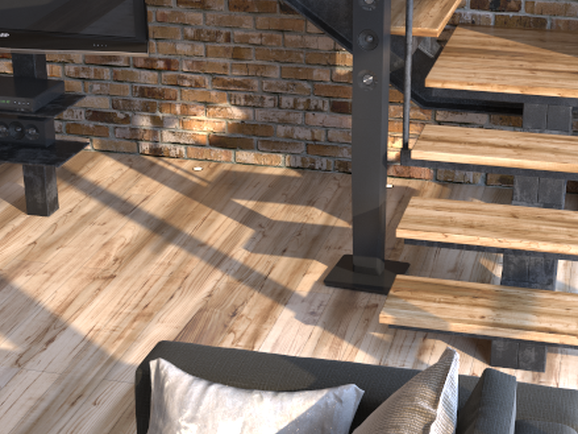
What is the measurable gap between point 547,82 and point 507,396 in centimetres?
208

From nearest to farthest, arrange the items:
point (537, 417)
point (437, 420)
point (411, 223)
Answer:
point (437, 420)
point (537, 417)
point (411, 223)

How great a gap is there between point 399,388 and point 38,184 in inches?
108

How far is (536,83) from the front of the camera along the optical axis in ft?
13.5

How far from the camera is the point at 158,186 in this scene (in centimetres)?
527

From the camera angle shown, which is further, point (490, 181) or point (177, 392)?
point (490, 181)

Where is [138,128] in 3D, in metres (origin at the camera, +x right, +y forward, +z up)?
(-0.71, 5.60, 0.42)

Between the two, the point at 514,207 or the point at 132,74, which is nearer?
the point at 514,207

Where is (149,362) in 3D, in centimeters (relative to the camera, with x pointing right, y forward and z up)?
(-31, 261, -32)

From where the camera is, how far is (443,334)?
3.96 m

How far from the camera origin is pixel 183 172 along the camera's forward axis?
5436 millimetres

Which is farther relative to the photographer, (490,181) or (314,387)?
(490,181)

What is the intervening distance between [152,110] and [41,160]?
3.47 ft

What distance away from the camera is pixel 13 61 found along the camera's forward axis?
4.72 metres

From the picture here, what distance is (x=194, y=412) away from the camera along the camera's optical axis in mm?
2480

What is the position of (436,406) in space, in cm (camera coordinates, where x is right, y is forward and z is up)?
(28, 222, -36)

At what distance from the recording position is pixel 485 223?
390 cm

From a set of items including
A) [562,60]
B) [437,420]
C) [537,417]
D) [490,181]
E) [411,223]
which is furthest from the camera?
[490,181]

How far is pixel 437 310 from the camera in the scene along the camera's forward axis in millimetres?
3722

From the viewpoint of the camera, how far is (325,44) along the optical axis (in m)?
5.19

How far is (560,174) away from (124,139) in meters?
2.39

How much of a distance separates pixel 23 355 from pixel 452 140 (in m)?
1.63

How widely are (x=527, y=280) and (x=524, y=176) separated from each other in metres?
0.38
